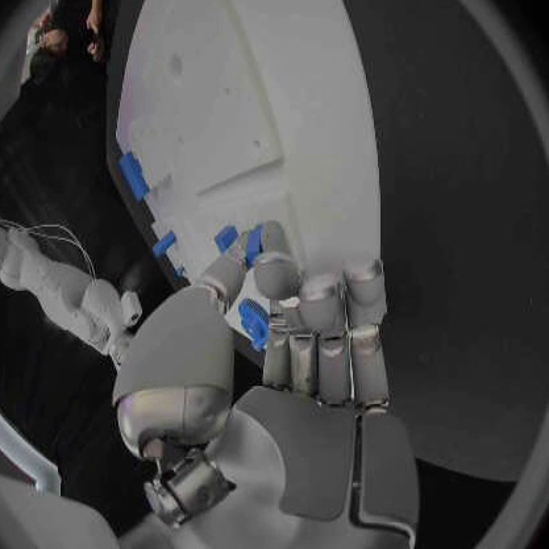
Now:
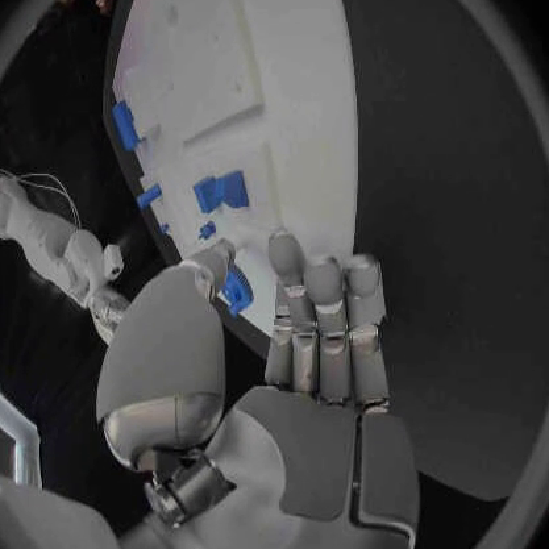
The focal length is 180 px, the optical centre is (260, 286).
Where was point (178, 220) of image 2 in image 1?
[196, 266]
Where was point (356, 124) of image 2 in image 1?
[377, 172]
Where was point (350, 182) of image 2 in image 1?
[374, 228]
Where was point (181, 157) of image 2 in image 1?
[195, 206]
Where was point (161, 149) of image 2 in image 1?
[173, 198]
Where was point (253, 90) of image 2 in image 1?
[272, 144]
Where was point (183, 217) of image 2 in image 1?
[201, 264]
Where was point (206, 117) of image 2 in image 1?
[222, 171]
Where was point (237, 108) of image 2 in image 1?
[256, 163]
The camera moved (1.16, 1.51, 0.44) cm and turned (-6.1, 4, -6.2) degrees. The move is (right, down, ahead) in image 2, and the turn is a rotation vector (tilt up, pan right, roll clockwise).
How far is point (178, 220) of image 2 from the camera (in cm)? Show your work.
In image 1: (196, 266)
Lens distortion: too large to triangulate
Depth by eye ≈ 25.1 cm
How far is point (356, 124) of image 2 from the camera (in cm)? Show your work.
In image 1: (377, 172)
Lens distortion: too large to triangulate
Depth by eye ≈ 6.2 cm
